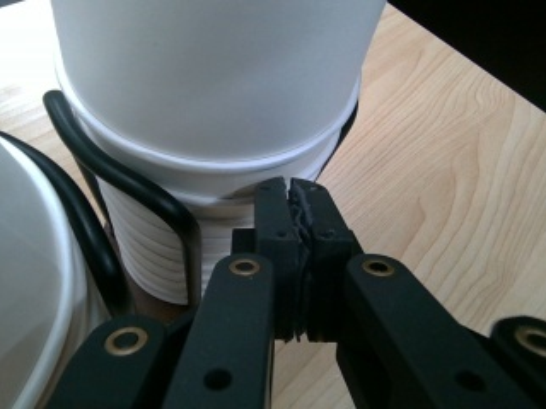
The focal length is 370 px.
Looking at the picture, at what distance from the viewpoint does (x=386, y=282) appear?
0.071 m

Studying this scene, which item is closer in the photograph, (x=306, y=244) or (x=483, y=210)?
(x=306, y=244)

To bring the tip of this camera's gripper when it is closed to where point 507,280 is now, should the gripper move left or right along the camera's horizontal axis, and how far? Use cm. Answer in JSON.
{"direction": "right", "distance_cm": 16.1}

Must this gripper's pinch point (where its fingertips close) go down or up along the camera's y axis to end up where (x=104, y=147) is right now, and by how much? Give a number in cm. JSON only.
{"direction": "up", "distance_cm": 2.1}

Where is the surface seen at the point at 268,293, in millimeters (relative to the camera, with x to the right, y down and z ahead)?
(-1, 16, 67)

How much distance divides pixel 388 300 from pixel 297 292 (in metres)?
0.023

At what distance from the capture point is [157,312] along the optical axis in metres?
0.191

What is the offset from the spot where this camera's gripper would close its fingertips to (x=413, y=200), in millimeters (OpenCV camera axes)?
(102, -10, 173)

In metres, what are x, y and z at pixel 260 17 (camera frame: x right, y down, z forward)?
(-0.003, -0.038, 0.075)

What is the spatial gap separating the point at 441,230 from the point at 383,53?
198 millimetres

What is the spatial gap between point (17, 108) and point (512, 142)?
0.410m

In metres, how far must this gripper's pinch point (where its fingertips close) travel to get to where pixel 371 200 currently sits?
0.177

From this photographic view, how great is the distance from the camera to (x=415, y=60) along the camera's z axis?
0.383 meters

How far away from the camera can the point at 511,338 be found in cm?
6.0

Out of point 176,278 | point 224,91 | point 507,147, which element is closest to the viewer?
point 224,91

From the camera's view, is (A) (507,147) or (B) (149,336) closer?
(B) (149,336)

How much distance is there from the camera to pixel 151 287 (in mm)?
183

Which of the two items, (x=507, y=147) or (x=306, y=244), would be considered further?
(x=507, y=147)

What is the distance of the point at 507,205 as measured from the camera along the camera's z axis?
306 millimetres

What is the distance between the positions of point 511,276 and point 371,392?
0.252 metres

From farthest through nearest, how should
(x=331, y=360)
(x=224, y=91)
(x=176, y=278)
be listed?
(x=331, y=360)
(x=176, y=278)
(x=224, y=91)

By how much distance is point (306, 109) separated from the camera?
0.101 meters

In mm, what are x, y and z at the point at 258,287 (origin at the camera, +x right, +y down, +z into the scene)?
(-3, 15, 68)

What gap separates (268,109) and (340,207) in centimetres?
18.2

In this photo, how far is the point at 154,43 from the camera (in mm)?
77

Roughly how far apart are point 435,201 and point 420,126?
0.078 meters

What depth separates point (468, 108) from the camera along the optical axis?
14.21 inches
